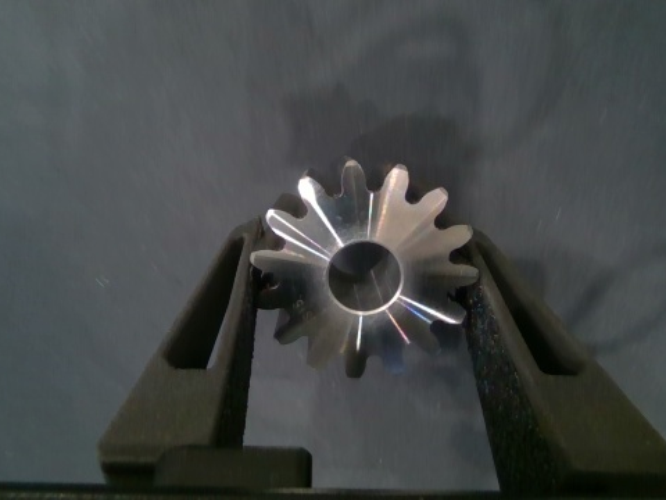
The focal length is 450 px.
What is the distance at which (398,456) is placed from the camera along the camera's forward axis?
183mm

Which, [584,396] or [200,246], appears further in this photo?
[200,246]

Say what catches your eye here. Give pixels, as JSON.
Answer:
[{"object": "larger gear", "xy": [364, 271]}]

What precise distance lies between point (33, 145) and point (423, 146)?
13.4cm

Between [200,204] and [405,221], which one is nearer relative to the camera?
[405,221]

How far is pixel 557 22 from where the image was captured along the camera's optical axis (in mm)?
135

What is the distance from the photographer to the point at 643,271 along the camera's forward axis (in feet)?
0.512

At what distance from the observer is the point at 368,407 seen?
178 mm

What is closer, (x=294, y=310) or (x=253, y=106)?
(x=294, y=310)

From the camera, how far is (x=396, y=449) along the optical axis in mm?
183

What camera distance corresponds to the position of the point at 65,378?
181 mm

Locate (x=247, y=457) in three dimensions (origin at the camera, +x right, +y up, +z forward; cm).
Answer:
(-1.2, -2.8, 6.1)

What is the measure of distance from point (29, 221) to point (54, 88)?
5.0cm

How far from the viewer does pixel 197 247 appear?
161 mm

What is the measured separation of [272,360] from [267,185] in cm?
6.8

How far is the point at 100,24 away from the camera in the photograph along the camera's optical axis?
0.141 m

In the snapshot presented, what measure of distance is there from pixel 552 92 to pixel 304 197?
8.7 centimetres

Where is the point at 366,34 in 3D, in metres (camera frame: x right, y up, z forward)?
(0.010, 0.066, 0.138)
